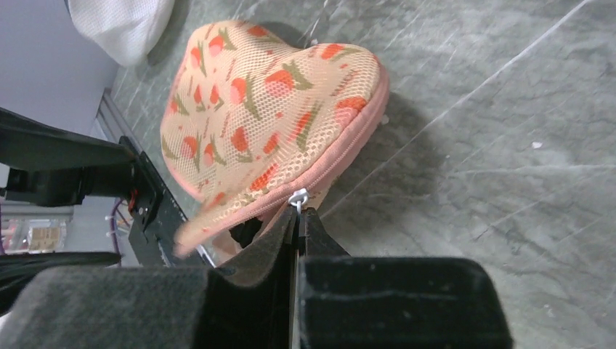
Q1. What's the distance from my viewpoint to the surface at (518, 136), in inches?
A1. 7.1in.

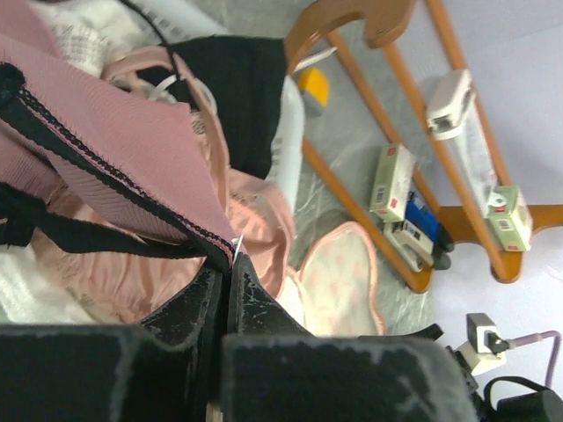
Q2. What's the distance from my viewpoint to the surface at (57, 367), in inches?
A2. 1.2in.

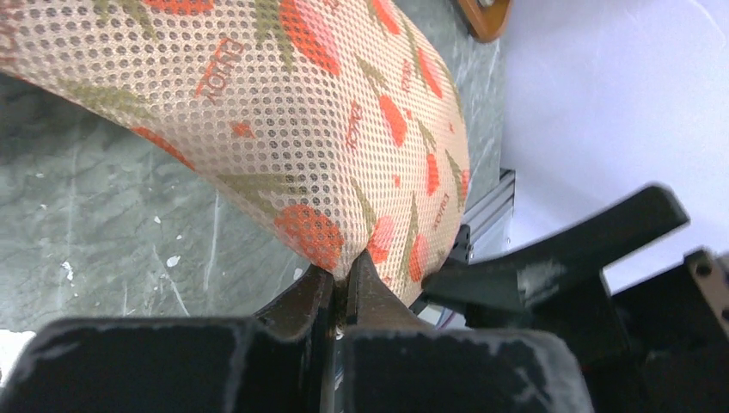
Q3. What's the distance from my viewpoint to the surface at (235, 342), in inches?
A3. 1.3in.

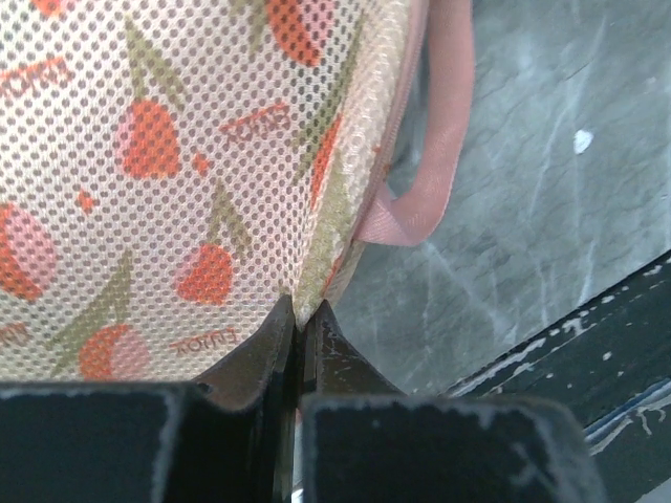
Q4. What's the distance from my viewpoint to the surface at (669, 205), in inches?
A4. 8.8in.

